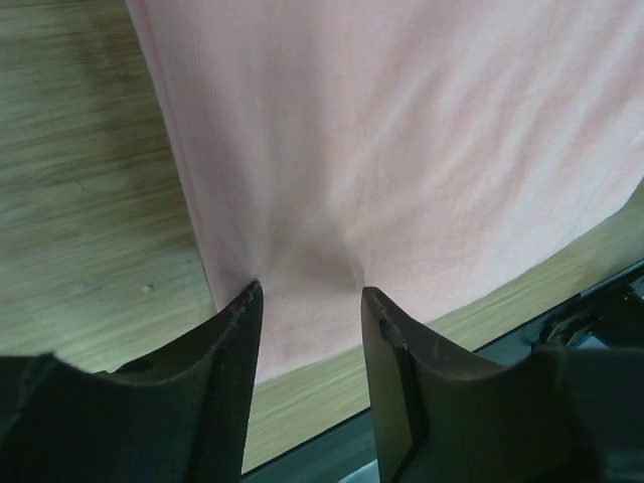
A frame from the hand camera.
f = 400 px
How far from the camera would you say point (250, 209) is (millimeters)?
124
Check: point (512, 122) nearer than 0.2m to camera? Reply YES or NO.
YES.
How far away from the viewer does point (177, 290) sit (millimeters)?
145
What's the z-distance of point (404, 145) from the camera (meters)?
0.127
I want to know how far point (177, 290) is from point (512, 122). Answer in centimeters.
13.5
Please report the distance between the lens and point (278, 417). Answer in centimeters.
24.3
